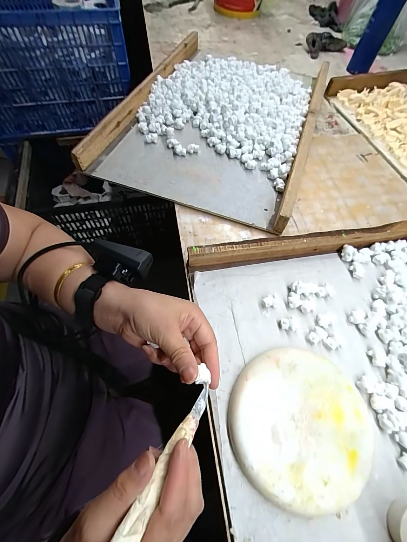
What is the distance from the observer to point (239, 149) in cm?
51.1

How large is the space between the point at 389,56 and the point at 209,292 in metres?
1.076

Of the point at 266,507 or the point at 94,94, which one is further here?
the point at 94,94

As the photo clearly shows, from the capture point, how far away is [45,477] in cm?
32.1

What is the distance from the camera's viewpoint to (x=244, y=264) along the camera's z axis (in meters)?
0.402

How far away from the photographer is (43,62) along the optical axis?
34.96 inches

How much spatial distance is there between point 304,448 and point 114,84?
4.194ft

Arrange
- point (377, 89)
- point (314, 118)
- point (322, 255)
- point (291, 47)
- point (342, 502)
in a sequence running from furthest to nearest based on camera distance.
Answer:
point (291, 47), point (377, 89), point (314, 118), point (322, 255), point (342, 502)

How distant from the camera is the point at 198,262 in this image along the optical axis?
380 millimetres

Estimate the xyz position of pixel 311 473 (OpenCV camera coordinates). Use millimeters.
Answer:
(114, 215, 263)

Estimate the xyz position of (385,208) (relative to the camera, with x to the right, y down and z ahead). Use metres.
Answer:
(0.356, -0.123, 0.485)

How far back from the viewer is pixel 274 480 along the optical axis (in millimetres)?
259

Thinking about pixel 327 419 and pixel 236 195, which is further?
pixel 236 195

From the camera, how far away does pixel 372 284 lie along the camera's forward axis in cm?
39.6

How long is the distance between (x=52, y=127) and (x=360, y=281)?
1.315m

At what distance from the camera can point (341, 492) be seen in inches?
10.13

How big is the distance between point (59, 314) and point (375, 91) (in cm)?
94.2

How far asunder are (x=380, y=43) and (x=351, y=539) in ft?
3.514

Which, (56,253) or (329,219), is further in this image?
(329,219)

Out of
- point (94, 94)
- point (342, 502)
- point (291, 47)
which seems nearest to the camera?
point (342, 502)

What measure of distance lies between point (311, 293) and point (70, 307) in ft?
1.080

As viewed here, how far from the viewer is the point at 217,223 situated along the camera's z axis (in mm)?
443

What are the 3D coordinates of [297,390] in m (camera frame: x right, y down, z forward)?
(0.114, 0.146, 0.302)
